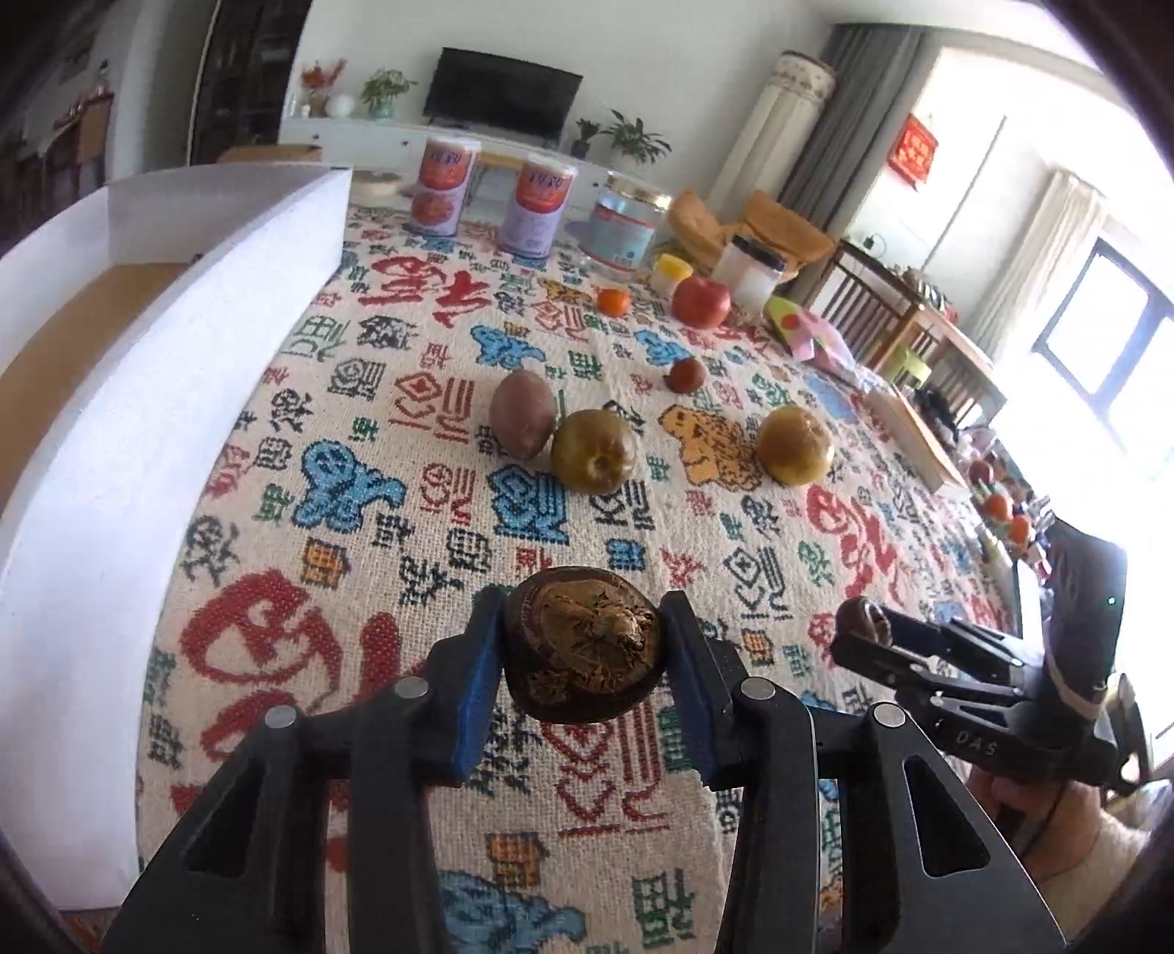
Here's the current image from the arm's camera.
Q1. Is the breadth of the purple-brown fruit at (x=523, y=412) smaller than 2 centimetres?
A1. no

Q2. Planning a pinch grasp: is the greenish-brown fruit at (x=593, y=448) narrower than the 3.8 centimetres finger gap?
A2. no

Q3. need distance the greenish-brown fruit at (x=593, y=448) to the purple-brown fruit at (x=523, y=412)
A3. Somewhere around 4.4 centimetres.

